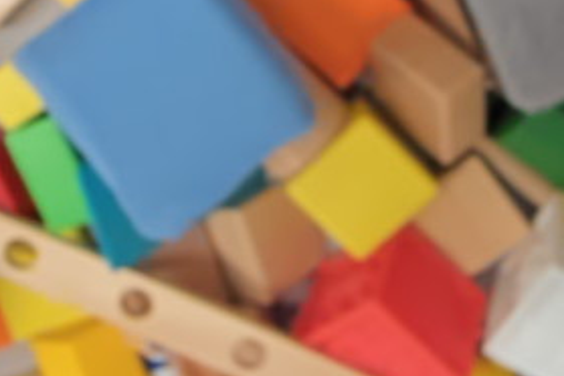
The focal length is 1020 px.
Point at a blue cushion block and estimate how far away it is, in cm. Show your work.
Pixel: (160, 73)
Edge pixels: (79, 145), (252, 13)
Size in the image = sqrt((252 - 79)^2 + (145 - 13)^2) = 218 px
Real size: about 7.6 cm
Depth = focal length * real size / size in the image = 1020 * 7.6 / 218 = 35.6 cm
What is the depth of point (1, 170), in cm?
41.4
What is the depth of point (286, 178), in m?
0.42
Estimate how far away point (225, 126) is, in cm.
33.9
